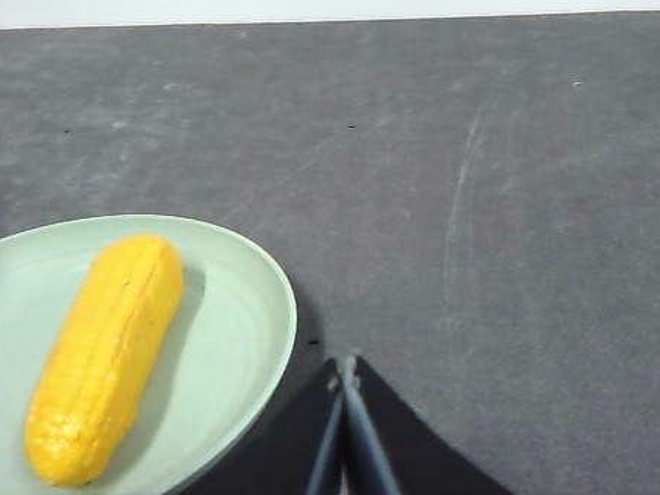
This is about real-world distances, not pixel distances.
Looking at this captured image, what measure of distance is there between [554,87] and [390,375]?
358mm

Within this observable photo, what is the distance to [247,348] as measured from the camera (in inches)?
11.90

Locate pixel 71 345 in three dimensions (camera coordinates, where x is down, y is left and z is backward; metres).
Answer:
(0.038, 0.100, -0.261)

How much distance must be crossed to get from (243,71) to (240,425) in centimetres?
45.4

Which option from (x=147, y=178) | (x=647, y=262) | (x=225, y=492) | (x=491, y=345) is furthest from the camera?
(x=147, y=178)

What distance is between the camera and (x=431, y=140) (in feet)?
1.581

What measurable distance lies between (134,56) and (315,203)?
0.360m

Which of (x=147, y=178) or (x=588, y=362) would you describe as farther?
(x=147, y=178)

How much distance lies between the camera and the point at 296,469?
0.087 meters

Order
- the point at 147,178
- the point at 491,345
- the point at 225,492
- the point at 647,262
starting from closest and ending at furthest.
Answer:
the point at 225,492 → the point at 491,345 → the point at 647,262 → the point at 147,178

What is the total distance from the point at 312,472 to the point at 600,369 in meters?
0.233

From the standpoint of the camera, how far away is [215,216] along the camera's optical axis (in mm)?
411

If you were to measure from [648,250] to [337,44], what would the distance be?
1.365 feet

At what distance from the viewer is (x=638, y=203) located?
39.4cm

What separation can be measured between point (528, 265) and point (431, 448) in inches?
10.81

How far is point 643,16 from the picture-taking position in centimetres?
69.8

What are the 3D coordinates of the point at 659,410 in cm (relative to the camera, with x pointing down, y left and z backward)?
(6.6, -13.3, -26.6)

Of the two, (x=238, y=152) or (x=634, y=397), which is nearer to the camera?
(x=634, y=397)

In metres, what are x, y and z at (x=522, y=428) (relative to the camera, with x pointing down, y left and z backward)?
(0.072, -0.077, -0.264)

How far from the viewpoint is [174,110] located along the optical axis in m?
0.555

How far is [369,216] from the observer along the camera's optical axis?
1.313ft

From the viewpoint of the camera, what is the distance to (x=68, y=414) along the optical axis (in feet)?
0.772

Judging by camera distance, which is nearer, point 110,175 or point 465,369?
point 465,369
